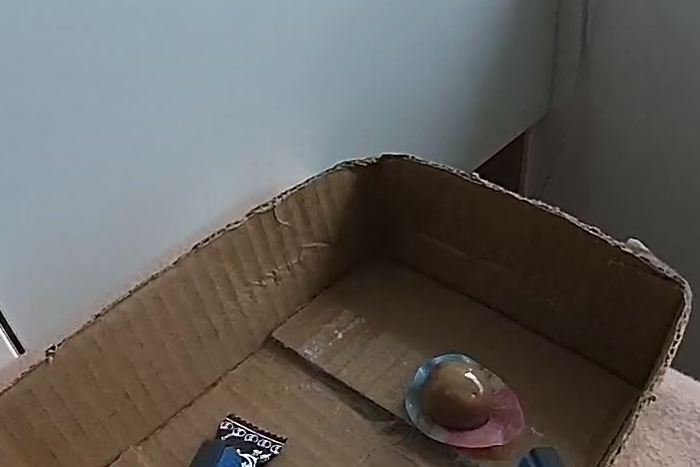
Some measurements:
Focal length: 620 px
In an upside-down mirrored copy of this picture, flipped only top to bottom, which half holds the part of the cardboard box at (210, 310): left or right?
Answer: Left.
Of the two sideways gaps around the round brown candy at (462, 402), is the gap to the left border the smaller one?
Answer: No.
If one arm comes in from the left edge of the photo and another from the right, which arm is farther from the cardboard box at (210, 310), right or left?
Answer: Right.
